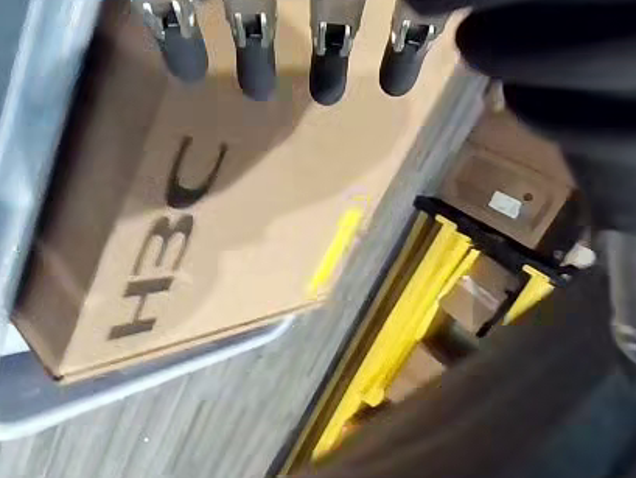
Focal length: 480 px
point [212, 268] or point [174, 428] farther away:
point [174, 428]
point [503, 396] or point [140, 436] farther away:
point [140, 436]
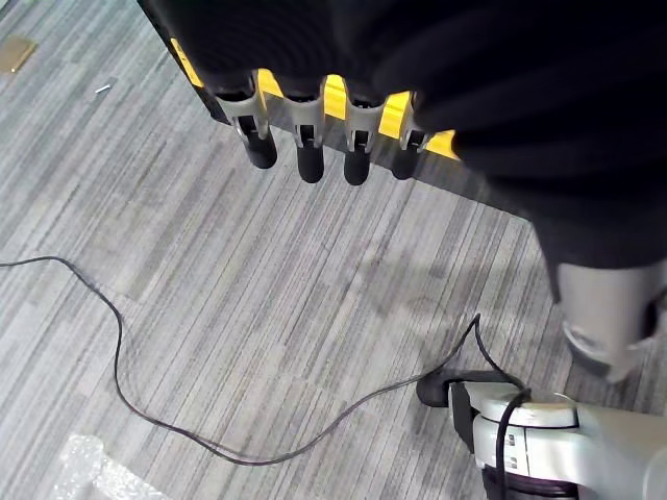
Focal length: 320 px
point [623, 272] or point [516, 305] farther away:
point [516, 305]
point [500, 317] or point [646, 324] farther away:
point [500, 317]
